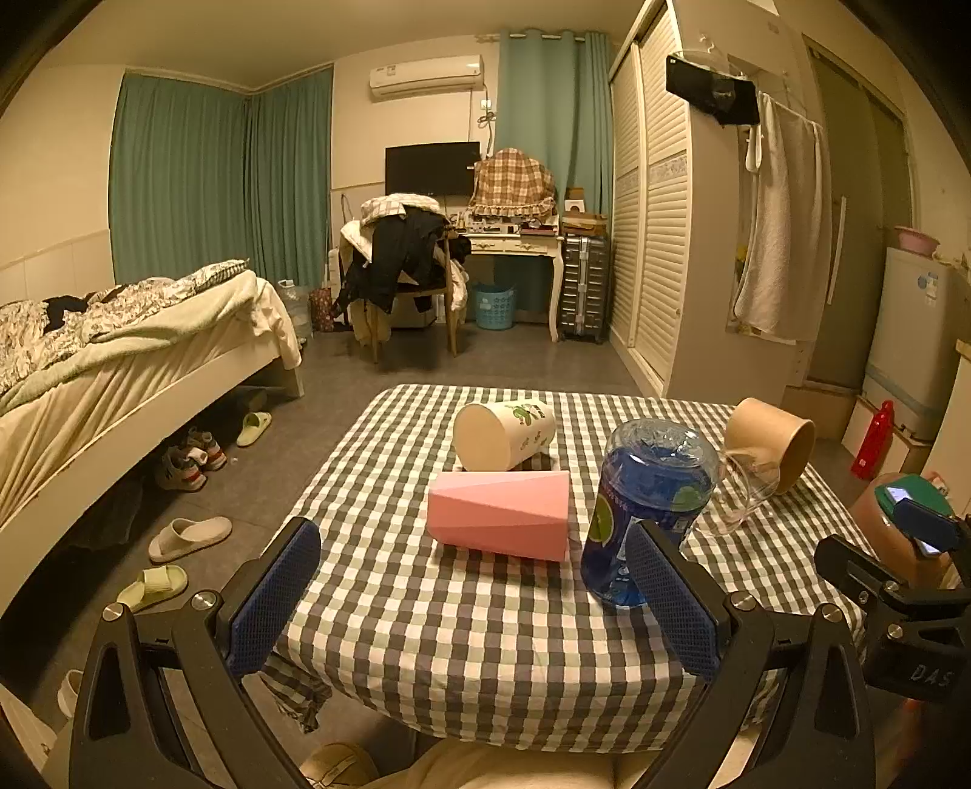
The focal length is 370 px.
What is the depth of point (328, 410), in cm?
158.2
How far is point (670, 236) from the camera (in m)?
1.33
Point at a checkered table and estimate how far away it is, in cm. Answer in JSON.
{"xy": [462, 638], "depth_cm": 19.4}
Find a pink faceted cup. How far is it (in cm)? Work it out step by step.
Pixel: (501, 513)
Endpoints: (497, 553), (499, 472)
Size in pixels = √((499 − 497)² + (553 − 472)²) = 81 px
True size ≈ 5.5 cm
Depth = focal length × true size ÷ size in pixels = 370 × 5.5 ÷ 81 = 25.1 cm
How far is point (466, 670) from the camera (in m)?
0.18
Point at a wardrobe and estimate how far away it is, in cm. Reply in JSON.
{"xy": [668, 213], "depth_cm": 133.4}
